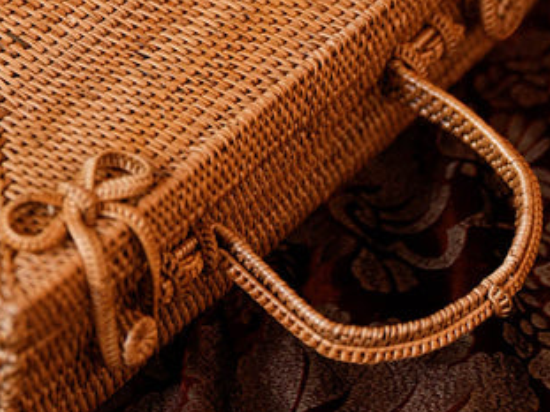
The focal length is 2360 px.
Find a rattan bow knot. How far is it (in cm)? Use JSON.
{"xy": [91, 250], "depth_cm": 77.4}
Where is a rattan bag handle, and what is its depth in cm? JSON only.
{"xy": [441, 320], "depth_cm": 81.5}
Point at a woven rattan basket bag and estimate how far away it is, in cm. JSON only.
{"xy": [46, 18], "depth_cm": 84.4}
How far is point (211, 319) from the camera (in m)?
0.862
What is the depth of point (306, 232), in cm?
89.7
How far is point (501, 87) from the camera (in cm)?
95.7
